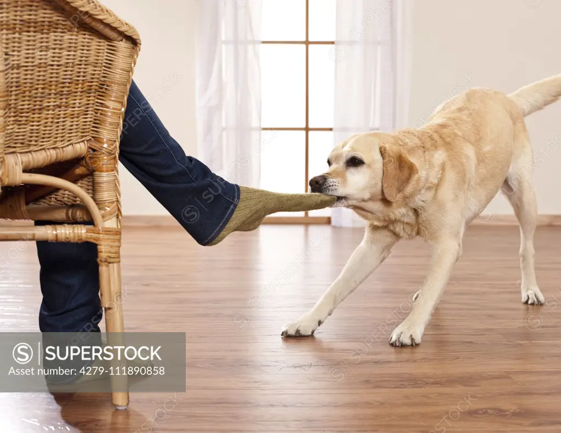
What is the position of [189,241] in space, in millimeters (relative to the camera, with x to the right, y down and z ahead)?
(-538, 150, 3670)

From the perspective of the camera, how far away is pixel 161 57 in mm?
4465

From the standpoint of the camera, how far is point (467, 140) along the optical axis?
6.50 feet

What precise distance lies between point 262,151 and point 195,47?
2.89 ft

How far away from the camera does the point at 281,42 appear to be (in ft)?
15.3

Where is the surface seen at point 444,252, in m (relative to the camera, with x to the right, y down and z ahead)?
(0.47, 0.10, 1.80)

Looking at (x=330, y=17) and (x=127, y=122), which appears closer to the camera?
(x=127, y=122)

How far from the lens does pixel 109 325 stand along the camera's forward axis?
1163 millimetres

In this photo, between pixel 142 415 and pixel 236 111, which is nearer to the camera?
pixel 142 415

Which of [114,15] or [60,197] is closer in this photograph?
[114,15]

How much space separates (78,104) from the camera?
109cm

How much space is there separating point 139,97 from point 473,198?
115cm

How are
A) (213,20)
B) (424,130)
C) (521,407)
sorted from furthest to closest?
(213,20) → (424,130) → (521,407)

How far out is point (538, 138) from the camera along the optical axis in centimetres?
450

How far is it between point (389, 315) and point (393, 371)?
0.52 metres

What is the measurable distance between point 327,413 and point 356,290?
1168 mm

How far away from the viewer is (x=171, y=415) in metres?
1.19

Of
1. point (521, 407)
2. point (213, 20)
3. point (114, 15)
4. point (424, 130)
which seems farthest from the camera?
point (213, 20)

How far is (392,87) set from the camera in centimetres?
438

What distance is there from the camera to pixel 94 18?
101 centimetres

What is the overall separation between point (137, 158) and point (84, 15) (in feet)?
1.16

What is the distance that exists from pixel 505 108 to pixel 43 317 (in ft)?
5.48

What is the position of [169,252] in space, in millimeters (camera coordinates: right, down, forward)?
(-580, 191, 3256)
